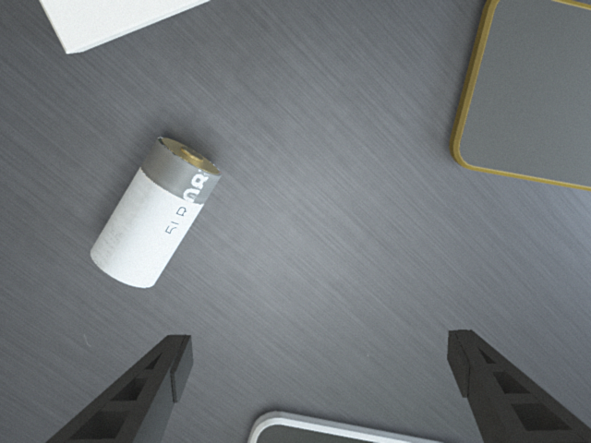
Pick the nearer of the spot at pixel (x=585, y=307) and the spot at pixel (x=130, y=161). The spot at pixel (x=130, y=161).
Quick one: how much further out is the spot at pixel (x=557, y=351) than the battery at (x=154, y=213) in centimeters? 6.6 cm.
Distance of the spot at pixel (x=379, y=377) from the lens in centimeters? 27.4 cm.
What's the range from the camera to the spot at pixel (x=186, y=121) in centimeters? 23.1 cm.
